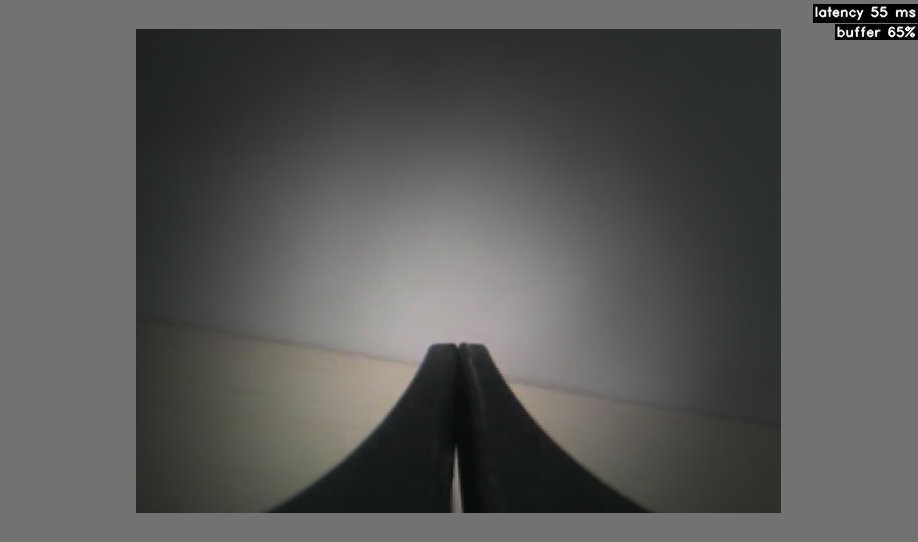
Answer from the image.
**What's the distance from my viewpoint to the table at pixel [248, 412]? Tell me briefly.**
The distance from the camera to the table at pixel [248, 412] is 556 mm.

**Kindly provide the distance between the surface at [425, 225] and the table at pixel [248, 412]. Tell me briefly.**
The distance from the surface at [425, 225] to the table at pixel [248, 412] is 296 mm.

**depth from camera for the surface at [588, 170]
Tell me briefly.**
Relative to the camera, the surface at [588, 170] sits at a depth of 631 mm.

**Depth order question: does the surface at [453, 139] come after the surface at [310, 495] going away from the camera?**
Yes.

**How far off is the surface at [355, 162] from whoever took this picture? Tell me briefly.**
The z-distance from the camera to the surface at [355, 162] is 584 mm.

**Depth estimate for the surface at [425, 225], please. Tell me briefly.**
The surface at [425, 225] sits 632 mm from the camera.

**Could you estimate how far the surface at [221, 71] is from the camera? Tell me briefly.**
In camera coordinates, the surface at [221, 71] has a depth of 522 mm.

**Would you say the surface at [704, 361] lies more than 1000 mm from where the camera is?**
No.

